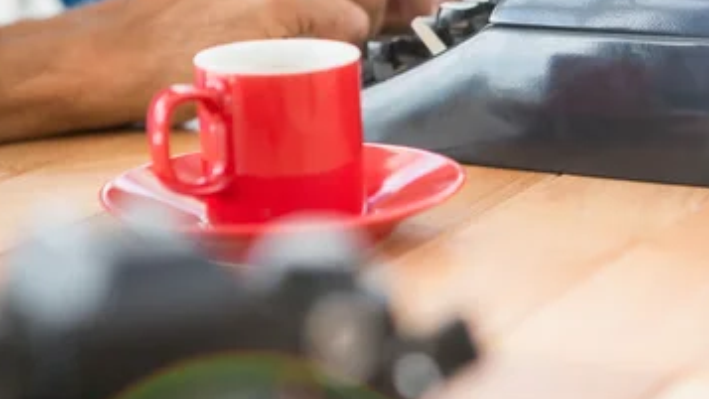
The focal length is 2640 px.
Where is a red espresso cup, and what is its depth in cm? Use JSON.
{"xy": [269, 130], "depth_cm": 94.2}
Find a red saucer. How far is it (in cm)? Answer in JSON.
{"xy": [378, 219], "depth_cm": 94.7}
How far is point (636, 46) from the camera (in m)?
1.01
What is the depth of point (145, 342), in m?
0.66
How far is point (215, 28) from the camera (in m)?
1.13
